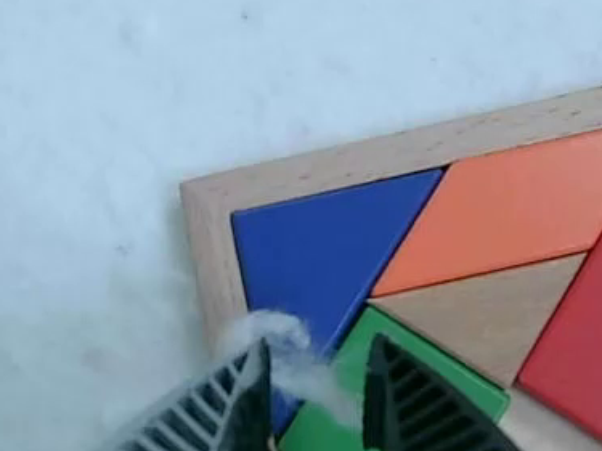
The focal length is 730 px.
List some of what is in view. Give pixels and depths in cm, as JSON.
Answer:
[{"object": "square wooden tray", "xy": [440, 142], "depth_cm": 14.9}]

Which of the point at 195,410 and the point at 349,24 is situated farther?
the point at 349,24

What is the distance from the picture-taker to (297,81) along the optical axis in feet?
0.511

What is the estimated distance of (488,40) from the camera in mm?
156

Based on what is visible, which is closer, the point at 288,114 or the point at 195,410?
the point at 195,410

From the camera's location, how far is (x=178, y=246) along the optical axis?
0.152 metres

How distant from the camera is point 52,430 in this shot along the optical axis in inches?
5.84

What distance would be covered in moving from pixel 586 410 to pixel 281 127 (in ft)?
0.269

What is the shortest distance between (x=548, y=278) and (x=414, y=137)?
0.038 m

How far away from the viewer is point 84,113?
156mm

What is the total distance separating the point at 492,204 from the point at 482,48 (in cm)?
3.5

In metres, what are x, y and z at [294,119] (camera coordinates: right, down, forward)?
(-0.001, -0.023, 0.155)

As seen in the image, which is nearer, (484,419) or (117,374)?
(484,419)

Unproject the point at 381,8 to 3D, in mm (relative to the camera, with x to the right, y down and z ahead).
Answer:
(17, -47, 157)

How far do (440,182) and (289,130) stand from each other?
3.4 cm

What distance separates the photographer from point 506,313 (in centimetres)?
14.3

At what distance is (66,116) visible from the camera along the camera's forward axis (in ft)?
0.511

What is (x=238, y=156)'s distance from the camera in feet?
0.506
